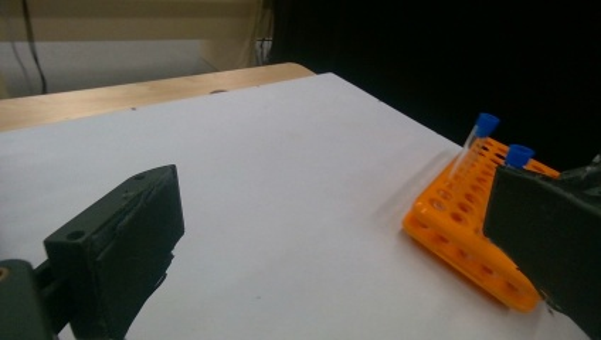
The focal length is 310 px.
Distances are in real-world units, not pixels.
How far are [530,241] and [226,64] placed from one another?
214.3 cm

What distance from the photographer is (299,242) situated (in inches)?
10.87

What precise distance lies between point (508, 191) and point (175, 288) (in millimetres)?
213

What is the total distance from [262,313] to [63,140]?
26.5 cm

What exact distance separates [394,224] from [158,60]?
217.1cm

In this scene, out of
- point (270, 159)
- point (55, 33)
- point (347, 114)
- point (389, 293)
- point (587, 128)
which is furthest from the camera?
point (55, 33)

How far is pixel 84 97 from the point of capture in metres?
0.408

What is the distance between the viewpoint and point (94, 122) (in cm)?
34.1

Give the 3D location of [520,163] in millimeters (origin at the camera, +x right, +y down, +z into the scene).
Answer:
(166, -4, 228)

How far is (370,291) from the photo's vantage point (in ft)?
0.833

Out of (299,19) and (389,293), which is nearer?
(389,293)

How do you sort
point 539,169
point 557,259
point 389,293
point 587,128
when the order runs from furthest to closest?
1. point 587,128
2. point 539,169
3. point 389,293
4. point 557,259

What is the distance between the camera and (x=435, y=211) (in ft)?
0.913

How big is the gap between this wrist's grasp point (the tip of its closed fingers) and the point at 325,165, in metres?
0.268

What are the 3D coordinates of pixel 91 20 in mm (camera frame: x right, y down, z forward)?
(-860, -617, 1261)

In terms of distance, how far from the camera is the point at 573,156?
0.873m

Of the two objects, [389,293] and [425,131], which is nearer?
[389,293]

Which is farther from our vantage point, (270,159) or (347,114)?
(347,114)

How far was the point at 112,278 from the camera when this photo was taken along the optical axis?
0.062 meters

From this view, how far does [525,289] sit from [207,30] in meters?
1.752

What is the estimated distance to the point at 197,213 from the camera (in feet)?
0.905

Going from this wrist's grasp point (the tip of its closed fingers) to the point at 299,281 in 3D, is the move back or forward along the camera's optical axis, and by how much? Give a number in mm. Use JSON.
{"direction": "forward", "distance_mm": 134}

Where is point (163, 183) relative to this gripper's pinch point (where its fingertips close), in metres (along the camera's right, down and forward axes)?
(-0.047, -0.003, -0.030)

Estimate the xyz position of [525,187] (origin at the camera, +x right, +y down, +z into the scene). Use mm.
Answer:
(59, 5, 79)

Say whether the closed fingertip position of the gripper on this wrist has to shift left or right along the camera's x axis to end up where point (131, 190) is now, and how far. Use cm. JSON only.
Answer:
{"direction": "left", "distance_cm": 5.3}

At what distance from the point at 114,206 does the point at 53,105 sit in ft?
1.364

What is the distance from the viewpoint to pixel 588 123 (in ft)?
2.725
